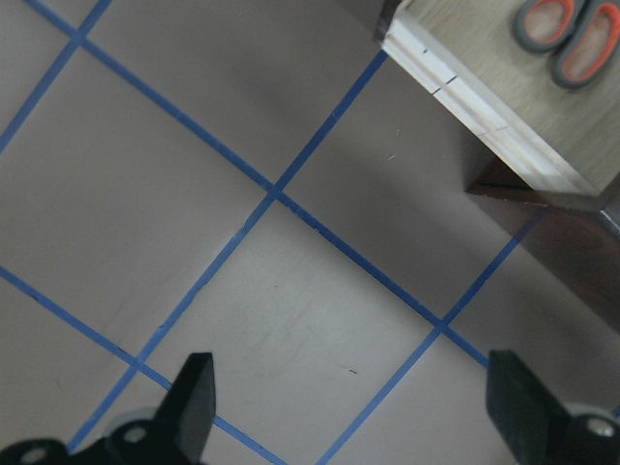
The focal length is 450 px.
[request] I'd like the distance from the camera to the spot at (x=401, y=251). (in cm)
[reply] 48.8 cm
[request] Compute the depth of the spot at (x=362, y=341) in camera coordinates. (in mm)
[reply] 507 mm
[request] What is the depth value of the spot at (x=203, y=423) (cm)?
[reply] 12.2 cm
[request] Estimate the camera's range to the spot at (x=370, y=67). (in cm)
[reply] 45.0 cm
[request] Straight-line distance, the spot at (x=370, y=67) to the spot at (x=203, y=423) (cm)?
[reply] 40.1 cm
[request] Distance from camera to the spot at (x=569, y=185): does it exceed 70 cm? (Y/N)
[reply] N
